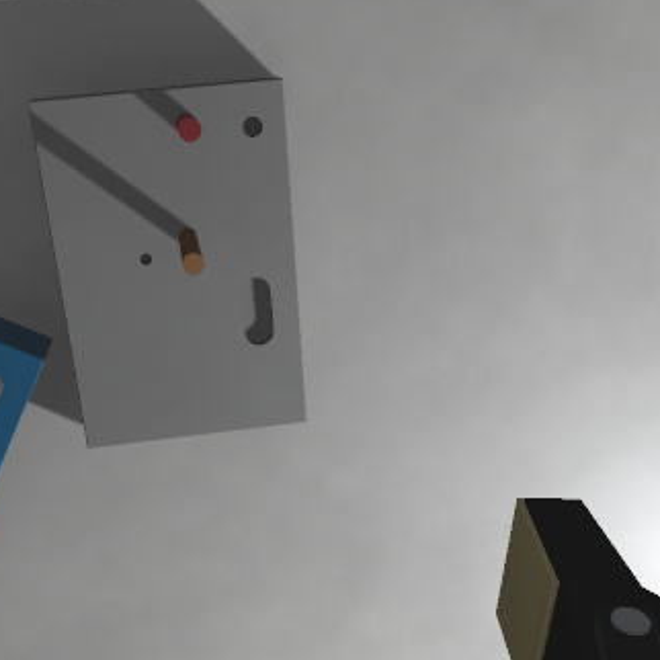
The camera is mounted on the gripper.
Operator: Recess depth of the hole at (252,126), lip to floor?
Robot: Approx. 0.007 m.
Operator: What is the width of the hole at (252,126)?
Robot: Approx. 0.007 m.
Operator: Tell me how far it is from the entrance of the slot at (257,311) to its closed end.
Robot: Approx. 0.004 m.
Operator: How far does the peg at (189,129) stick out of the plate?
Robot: Approx. 0.029 m.
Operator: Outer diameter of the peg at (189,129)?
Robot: Approx. 0.007 m.
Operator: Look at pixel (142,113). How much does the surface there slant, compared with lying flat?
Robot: Approx. 0 deg.
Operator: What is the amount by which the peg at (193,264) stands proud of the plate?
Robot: Approx. 0.047 m.
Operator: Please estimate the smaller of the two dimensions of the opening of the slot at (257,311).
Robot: Approx. 0.011 m.
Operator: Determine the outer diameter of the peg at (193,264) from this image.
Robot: Approx. 0.007 m.
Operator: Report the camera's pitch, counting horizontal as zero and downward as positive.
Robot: Approx. 71 deg.
